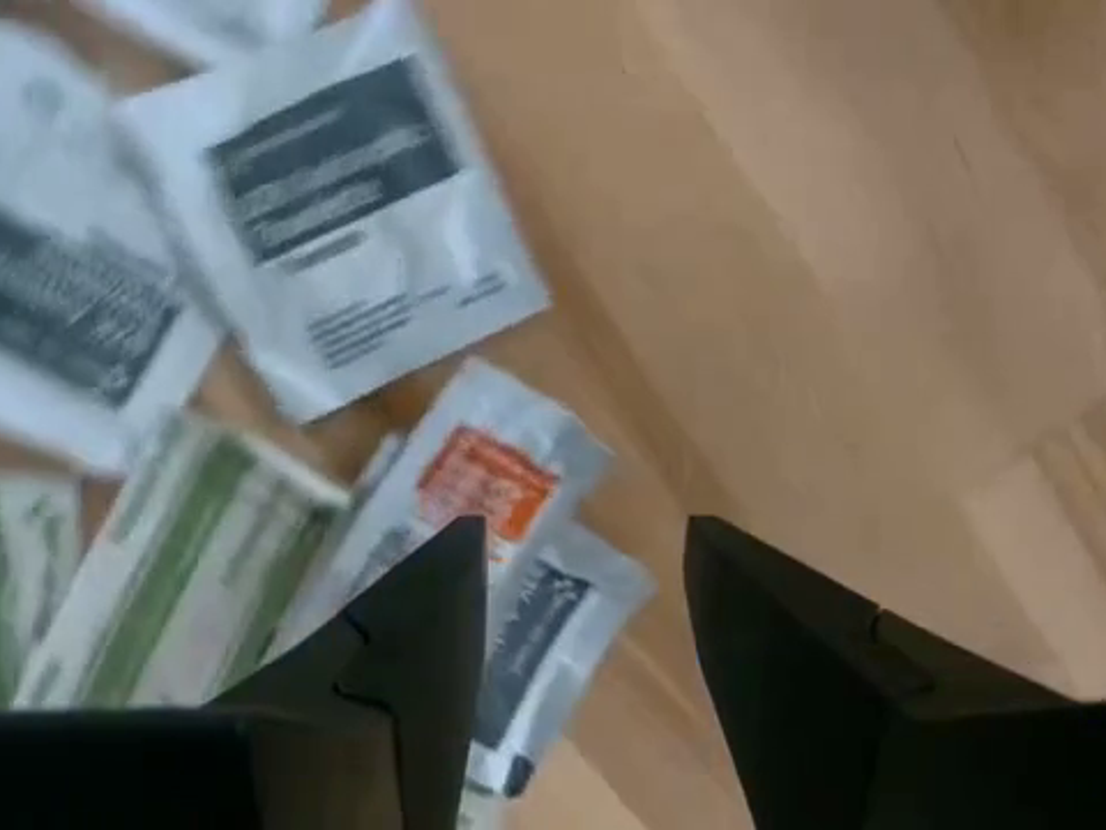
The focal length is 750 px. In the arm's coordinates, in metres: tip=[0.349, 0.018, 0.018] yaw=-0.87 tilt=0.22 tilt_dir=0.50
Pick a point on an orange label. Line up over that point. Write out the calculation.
Orange label: pixel (482, 480)
Going straight down, the gripper lands at: (581, 501)
Error right in the image: about -0.017 m
Error up in the image: about 0.004 m
Image right, in the arm's axes = (cos(yaw), sin(yaw)) = (cos(-0.87), sin(-0.87)) = (0.645, -0.764)
Image up, in the arm's axes = (-sin(yaw), cos(yaw)) = (0.764, 0.645)
Move = error right * image right + error up * image up = -0.017 * (0.645, -0.764) + 0.004 * (0.764, 0.645) = (-0.008, 0.016) m
Target = tip + move = (0.349, 0.018) + (-0.008, 0.016) = (0.341, 0.034) m
Length of the move = sqrt((-0.008)^2 + 0.016^2) = 0.018 m
Lined up before the move (within 0.02 m)? 0.018 < 0.02, so yes
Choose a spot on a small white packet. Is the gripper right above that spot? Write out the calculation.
Small white packet: pixel (586, 586)
Going straight down, the gripper lands at: (581, 501)
Error right in the image: about 0.001 m
Error up in the image: about -0.016 m
Image right, in the arm's axes = (cos(yaw), sin(yaw)) = (cos(-0.87), sin(-0.87)) = (0.645, -0.764)
Image up, in the arm's axes = (-sin(yaw), cos(yaw)) = (0.764, 0.645)
Move = error right * image right + error up * image up = 0.001 * (0.645, -0.764) + (-0.016) * (0.764, 0.645) = (-0.012, -0.011) m
Target = tip + move = (0.349, 0.018) + (-0.012, -0.011) = (0.337, 0.007) m
Length of the move = sqrt((-0.012)^2 + (-0.011)^2) = 0.016 m
Lined up (within 0.02 m)? 0.016 < 0.02, so yes
